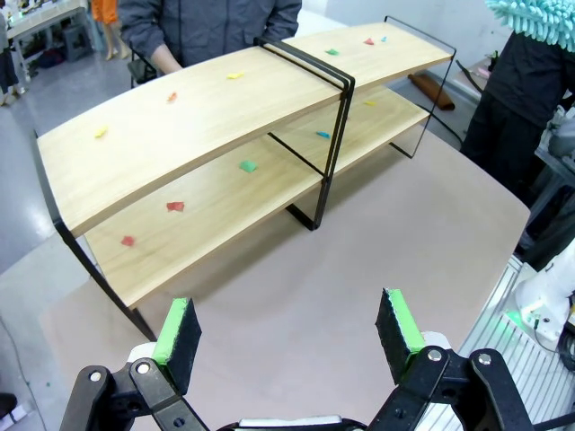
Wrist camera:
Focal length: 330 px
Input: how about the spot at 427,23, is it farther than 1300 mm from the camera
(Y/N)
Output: Y
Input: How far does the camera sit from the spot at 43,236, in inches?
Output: It's about 59.5 in away.
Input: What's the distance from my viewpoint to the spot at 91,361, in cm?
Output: The camera is 48.2 cm from the spot at 91,361.
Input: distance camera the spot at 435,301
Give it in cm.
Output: 62.1 cm from the camera.
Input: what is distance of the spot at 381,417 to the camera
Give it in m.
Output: Roughly 0.072 m.
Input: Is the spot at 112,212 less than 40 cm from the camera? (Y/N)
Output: Y
